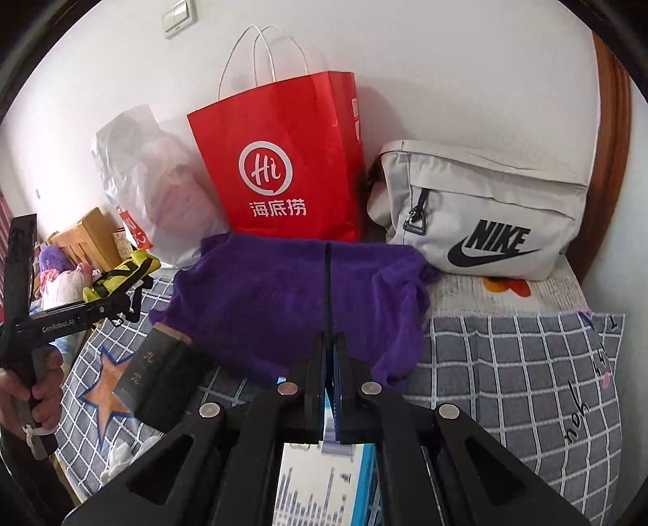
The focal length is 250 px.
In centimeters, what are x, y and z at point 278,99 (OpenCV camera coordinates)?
(-6.3, -21.5, 24.6)

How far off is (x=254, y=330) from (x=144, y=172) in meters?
0.305

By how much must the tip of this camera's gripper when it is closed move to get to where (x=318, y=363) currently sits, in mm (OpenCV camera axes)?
(-5, -3, -37)

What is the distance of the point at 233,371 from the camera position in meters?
0.268

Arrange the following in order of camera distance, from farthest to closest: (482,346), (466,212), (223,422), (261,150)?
(261,150) > (466,212) > (482,346) > (223,422)

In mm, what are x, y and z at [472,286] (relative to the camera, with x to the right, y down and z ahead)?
(206, 16, 317)

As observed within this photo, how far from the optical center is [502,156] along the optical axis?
251 millimetres

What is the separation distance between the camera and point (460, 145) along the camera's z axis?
13.06 inches

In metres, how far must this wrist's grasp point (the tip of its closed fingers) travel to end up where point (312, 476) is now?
0.111

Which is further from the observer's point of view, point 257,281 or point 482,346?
point 257,281

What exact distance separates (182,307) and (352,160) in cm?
32.9

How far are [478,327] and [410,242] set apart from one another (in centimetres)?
14.7

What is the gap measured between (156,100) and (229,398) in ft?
2.023

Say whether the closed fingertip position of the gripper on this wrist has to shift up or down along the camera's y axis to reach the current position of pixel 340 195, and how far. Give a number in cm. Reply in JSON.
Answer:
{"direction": "up", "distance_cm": 14.5}

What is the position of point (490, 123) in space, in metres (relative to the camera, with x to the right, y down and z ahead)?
(0.263, -0.249, 0.288)

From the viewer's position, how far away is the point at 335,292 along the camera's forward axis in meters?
0.340

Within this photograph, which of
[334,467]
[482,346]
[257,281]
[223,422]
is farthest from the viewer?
[257,281]

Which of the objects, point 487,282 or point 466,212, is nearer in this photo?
point 466,212

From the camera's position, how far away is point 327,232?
373 mm

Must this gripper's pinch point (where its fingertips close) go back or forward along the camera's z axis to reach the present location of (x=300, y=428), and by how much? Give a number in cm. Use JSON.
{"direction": "back", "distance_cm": 6.4}

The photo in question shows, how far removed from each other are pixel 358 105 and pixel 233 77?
0.786 feet

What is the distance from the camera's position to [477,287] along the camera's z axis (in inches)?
12.32

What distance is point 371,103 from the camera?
1.065 feet

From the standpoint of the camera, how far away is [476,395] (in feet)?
0.669

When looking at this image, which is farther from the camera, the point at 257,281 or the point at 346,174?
the point at 257,281

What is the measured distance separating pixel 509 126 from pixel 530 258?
0.224 m

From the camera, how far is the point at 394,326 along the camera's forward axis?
0.275 metres
